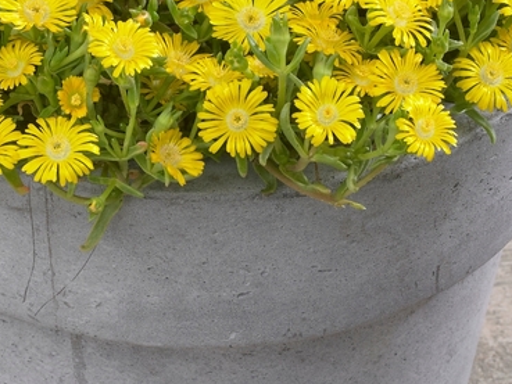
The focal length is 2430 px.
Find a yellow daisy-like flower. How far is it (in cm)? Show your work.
Location: (237, 119)
Edges: (201, 107), (276, 133)
Size in pixels = √((276 - 201)² + (133 - 107)²) = 79 px
True size ≈ 2.6 cm
Depth = focal length · true size / size in pixels = 2430 · 2.6 / 79 = 80.0 cm
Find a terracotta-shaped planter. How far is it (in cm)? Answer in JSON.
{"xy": [199, 354], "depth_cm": 87.2}
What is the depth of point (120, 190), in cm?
80.1
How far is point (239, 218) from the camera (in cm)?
81.1
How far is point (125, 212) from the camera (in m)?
0.812
